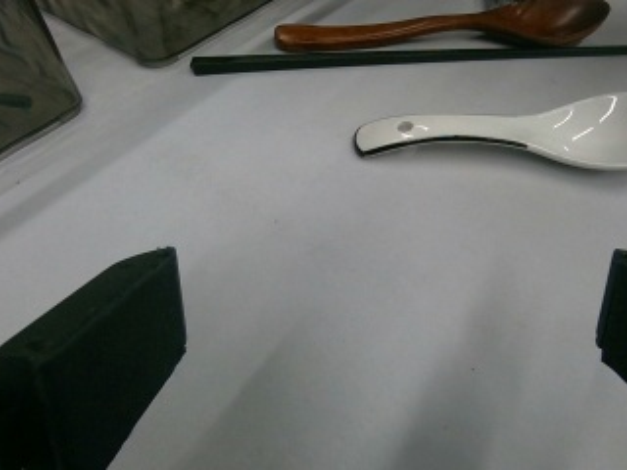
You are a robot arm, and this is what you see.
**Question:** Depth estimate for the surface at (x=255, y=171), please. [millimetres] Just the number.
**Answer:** 167

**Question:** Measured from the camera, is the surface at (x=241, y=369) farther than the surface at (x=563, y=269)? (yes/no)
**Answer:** No.

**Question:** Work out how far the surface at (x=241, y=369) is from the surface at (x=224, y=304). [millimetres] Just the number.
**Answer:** 21

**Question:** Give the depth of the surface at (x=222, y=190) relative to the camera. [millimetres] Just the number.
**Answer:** 161

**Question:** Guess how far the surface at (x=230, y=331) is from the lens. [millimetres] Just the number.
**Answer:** 129

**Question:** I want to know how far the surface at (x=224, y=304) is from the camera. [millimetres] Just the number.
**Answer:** 135

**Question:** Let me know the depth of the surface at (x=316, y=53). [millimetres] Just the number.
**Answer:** 208

